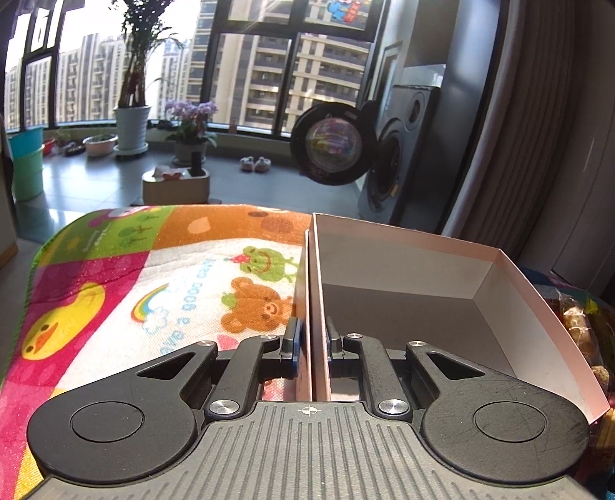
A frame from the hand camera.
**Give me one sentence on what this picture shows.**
A black two-jaw gripper is at the wall of an open, empty-looking box beside a colourful cartoon cloth, with plants, a front-loading washer and big windows behind.

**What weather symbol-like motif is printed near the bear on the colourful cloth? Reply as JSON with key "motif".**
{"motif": "rainbow"}

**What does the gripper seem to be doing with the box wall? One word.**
Grasping

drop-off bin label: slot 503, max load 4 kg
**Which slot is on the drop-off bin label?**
Slot 503

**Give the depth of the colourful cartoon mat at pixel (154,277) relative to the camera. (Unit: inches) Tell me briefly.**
It's about 9.9 inches away.

